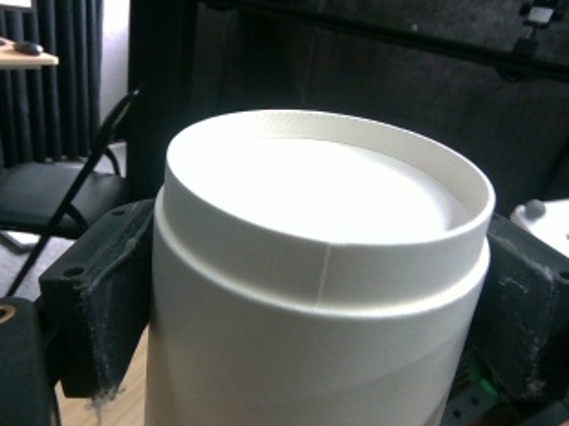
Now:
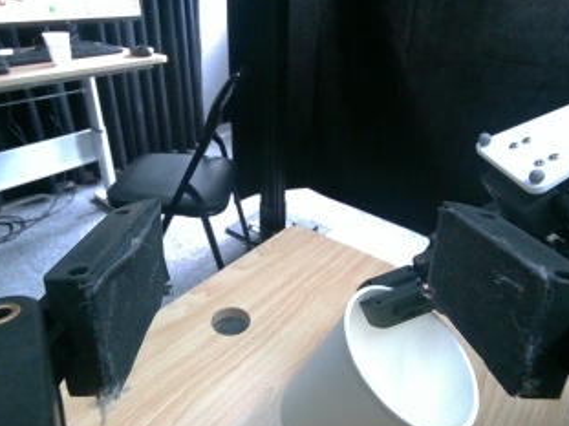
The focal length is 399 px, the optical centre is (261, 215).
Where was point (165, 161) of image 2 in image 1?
[48, 174]
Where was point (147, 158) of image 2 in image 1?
[27, 167]
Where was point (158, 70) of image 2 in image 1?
[49, 69]
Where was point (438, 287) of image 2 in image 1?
moved
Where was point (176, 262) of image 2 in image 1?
hidden
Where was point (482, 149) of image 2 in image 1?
moved
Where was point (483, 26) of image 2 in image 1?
[373, 79]
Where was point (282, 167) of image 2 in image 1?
hidden
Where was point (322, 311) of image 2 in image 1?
hidden
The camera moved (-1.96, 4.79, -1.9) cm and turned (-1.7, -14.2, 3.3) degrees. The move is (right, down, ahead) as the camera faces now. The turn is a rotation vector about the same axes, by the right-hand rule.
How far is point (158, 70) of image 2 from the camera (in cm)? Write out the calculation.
Same point in image 1: (49, 69)
Lens distortion: small
Corrected for the turn = (49, 69) rotated by (1.7, 14.2, -3.3) degrees = (154, 79)
Parallax in y = 79 - 70 = 9 px, too small to triangulate
Depth ≈ 221.4 cm
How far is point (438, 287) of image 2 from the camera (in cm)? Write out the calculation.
Same point in image 1: it moved, so can't triangulate
Depth ≈ 10.5 cm
